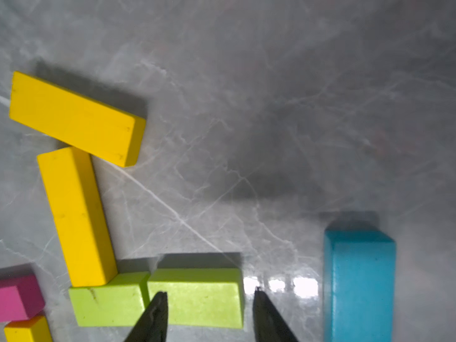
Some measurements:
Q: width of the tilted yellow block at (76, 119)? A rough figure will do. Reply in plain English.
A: 3 cm
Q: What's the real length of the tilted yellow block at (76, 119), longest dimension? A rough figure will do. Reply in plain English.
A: I make the tilted yellow block at (76, 119) about 9 cm.
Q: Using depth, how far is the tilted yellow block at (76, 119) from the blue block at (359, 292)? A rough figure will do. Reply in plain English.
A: Roughly 19 cm.
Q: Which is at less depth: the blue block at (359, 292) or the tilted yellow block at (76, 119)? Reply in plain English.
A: I'd say the blue block.
